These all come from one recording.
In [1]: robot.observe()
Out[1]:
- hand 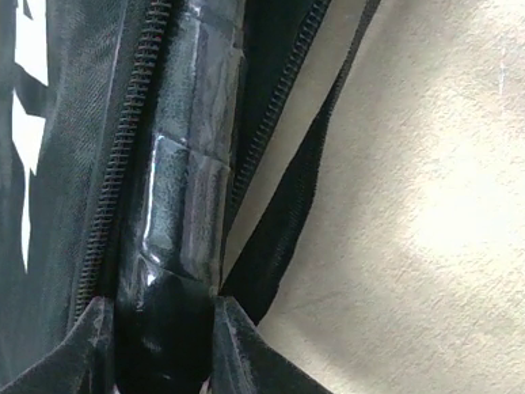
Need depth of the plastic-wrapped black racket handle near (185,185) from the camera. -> The camera is separated from the plastic-wrapped black racket handle near (185,185) by 125 mm.
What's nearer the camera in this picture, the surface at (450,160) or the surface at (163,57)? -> Of the surface at (163,57) and the surface at (450,160), the one nearer the lens is the surface at (163,57).
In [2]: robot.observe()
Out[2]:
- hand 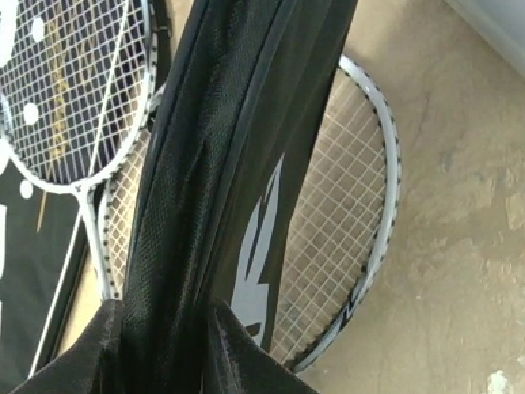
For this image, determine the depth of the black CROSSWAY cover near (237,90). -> Relative to the camera, the black CROSSWAY cover near (237,90) sits at a depth of 119 mm.
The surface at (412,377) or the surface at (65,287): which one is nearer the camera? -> In the comparison between the surface at (412,377) and the surface at (65,287), the closer to the camera is the surface at (412,377).
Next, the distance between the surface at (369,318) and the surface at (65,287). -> A string stretched from the surface at (369,318) to the surface at (65,287) would measure 248 mm.
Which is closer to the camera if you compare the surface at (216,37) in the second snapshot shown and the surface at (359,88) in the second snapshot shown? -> Of the surface at (216,37) in the second snapshot shown and the surface at (359,88) in the second snapshot shown, the camera is closer to the surface at (216,37) in the second snapshot shown.
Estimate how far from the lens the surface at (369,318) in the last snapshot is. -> The camera is separated from the surface at (369,318) in the last snapshot by 343 mm.
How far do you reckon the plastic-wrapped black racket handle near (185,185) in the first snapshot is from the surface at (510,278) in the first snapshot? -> Straight-line distance, the plastic-wrapped black racket handle near (185,185) in the first snapshot to the surface at (510,278) in the first snapshot: 83 mm.
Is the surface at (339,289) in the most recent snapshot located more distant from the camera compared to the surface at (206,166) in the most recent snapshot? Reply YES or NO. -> YES
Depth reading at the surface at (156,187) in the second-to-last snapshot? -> From the lens, the surface at (156,187) in the second-to-last snapshot is about 126 mm away.
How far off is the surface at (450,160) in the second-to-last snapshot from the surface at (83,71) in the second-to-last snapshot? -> The segment joining the surface at (83,71) in the second-to-last snapshot and the surface at (450,160) in the second-to-last snapshot has a length of 93 mm.
